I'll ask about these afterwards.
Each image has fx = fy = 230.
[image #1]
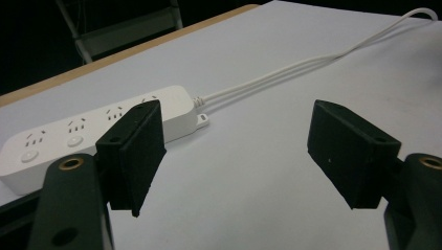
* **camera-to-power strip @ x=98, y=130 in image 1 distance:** 24.5 cm.
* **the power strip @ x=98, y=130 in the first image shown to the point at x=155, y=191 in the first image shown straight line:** 9.6 cm.
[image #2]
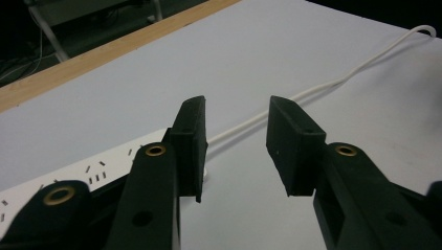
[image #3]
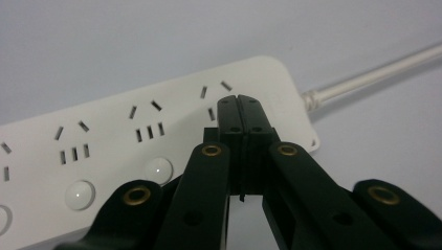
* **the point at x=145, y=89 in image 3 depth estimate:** 13.4 cm.
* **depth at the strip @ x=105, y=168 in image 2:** 22.4 cm.
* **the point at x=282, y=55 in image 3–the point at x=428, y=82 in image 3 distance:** 11.2 cm.
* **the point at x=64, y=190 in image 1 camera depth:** 6.1 cm.
